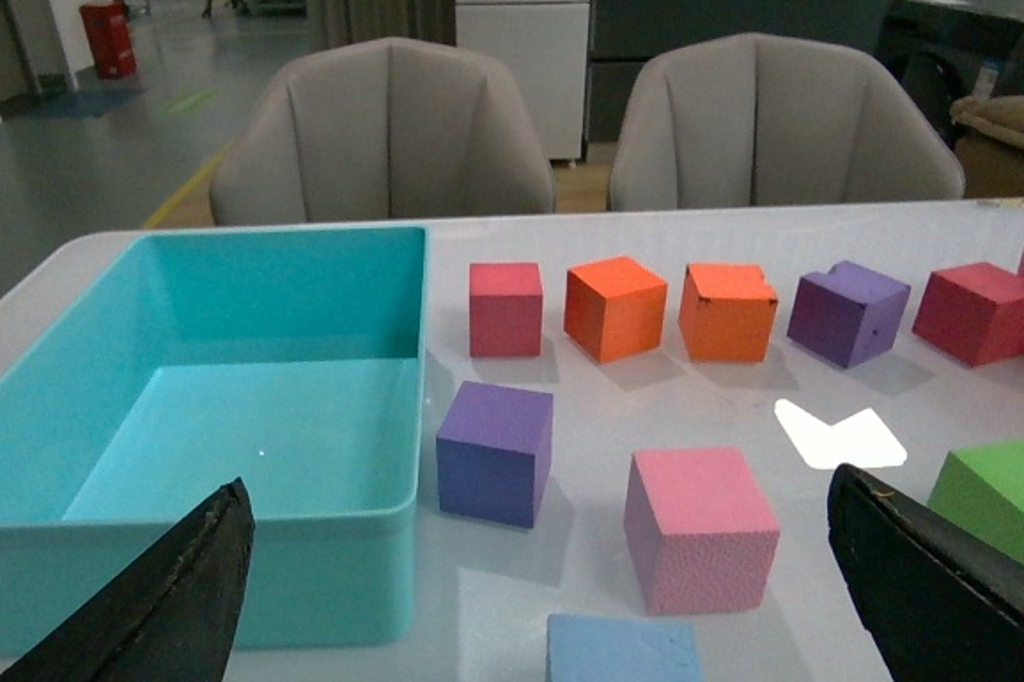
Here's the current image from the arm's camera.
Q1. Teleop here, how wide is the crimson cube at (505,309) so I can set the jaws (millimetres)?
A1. 56mm

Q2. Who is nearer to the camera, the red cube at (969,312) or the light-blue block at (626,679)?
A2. the light-blue block

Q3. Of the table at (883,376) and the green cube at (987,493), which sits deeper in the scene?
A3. the table

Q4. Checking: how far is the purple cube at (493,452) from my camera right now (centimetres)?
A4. 39.6cm

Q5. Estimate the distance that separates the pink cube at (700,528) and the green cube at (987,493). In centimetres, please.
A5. 15.7cm

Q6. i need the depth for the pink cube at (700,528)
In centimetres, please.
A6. 34.0cm

